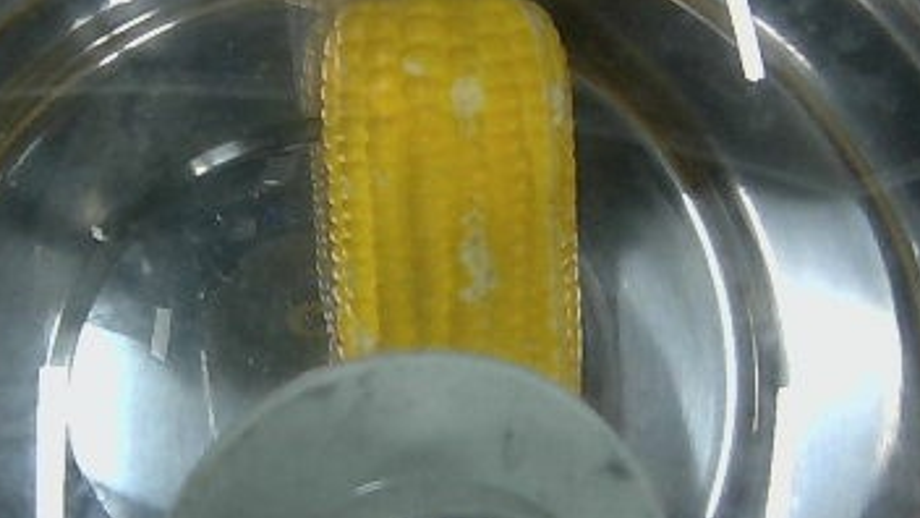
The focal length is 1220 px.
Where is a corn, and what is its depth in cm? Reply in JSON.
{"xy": [448, 247], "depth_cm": 23.5}
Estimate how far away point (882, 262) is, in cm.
21.7
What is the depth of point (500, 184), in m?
0.233
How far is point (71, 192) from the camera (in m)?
0.241
